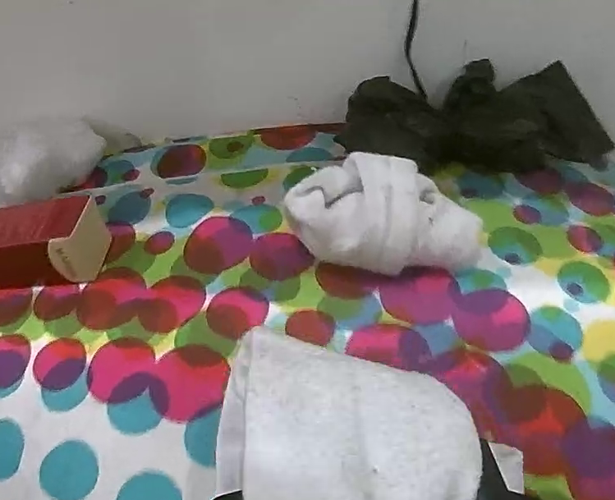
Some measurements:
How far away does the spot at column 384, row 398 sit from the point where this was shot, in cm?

Looks like 10.3 centimetres.

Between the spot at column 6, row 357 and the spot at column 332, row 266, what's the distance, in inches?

About 5.8 inches.

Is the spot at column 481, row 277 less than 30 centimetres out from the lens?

Yes.

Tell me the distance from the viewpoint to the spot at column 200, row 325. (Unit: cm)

About 19.1 centimetres from the camera.

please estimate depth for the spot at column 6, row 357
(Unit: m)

Depth: 0.188 metres.

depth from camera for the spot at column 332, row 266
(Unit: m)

The camera is 0.206 metres from the spot at column 332, row 266.

